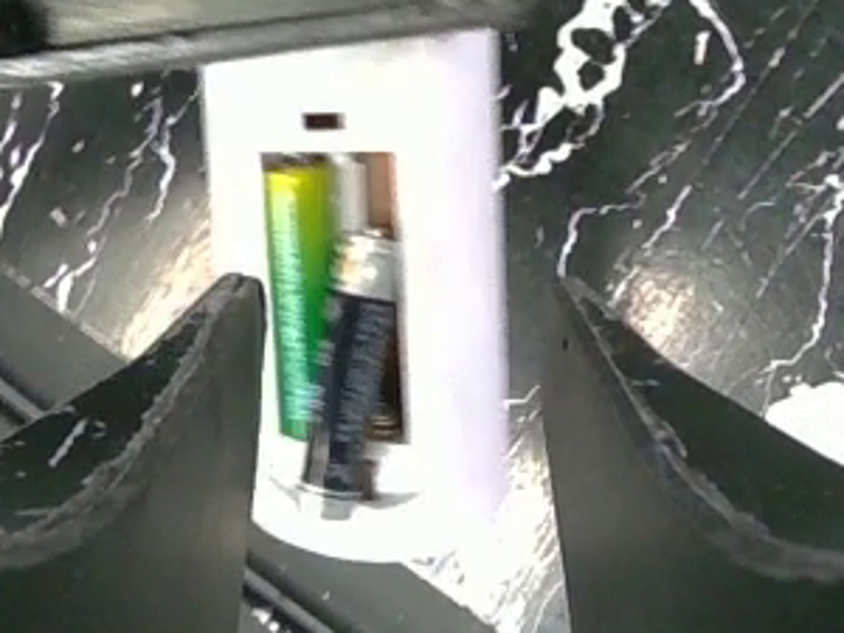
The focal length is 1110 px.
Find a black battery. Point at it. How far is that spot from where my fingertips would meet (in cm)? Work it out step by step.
Where the fingertips would meet: pixel (405, 307), depth ≈ 14.9 cm
Black battery: pixel (361, 308), depth ≈ 16.2 cm
Ahead = object depth - fingertip depth = 16.2 - 14.9 = 1.3 cm
Right of the fingertips ≈ -0.7 cm
Down from the fingertips ≈ 0.2 cm
Straight-line distance = √(ahead² + right² + down²) = √(1.3² + (-0.7)² + 0.2²) = 1.5 cm
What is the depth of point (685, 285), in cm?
36.4
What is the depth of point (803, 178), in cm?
36.0
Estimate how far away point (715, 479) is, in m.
0.080
